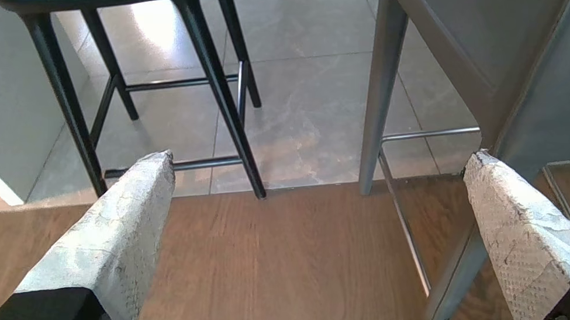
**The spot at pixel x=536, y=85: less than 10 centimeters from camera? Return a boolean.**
false

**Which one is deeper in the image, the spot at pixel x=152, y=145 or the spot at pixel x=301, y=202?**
That's the spot at pixel x=152, y=145.

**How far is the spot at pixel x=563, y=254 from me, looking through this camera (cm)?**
About 8.0 centimeters.

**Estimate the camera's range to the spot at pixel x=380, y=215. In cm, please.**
It's roughly 92.1 centimeters from the lens.

